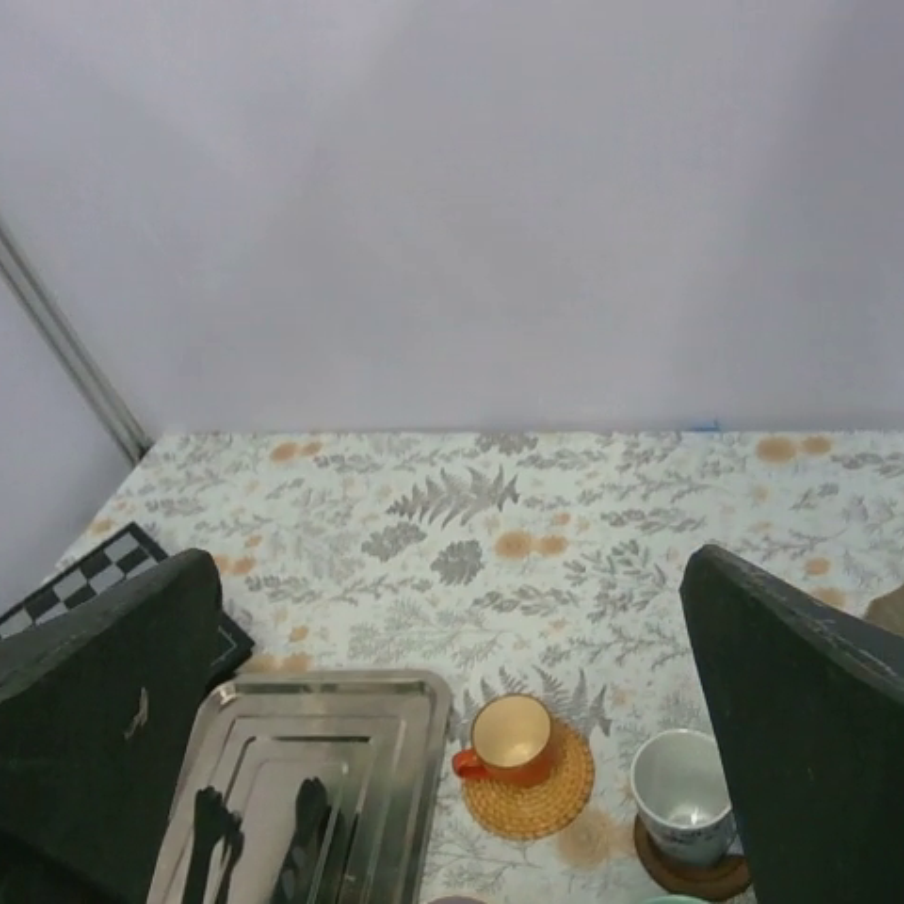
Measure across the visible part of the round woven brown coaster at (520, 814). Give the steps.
Physical size ≈ 10.0 cm
Edge pixels: (482, 824), (590, 755)
Size in the image = √((590 − 482)² + (824 − 755)²) = 128 px
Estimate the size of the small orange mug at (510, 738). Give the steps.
Physical size ≈ 6.8 cm
Edge pixels: (469, 733), (559, 745)
Size in the image = √((559 − 469)² + (745 − 733)²) = 91 px
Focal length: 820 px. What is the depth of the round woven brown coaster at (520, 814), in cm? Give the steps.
Depth = focal length × physical size / size in the image = 820 × 10.0 / 128 = 64.1 cm
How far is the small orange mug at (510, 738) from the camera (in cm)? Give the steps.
Depth = focal length × physical size / size in the image = 820 × 6.8 / 91 = 61.3 cm
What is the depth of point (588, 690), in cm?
69.7
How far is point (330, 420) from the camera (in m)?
1.080
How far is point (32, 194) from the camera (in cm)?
95.2
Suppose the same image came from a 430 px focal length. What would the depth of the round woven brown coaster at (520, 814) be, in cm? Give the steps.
Depth = focal length × physical size / size in the image = 430 × 10.0 / 128 = 33.6 cm
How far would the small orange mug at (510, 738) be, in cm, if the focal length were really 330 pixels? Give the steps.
Depth = focal length × physical size / size in the image = 330 × 6.8 / 91 = 24.7 cm
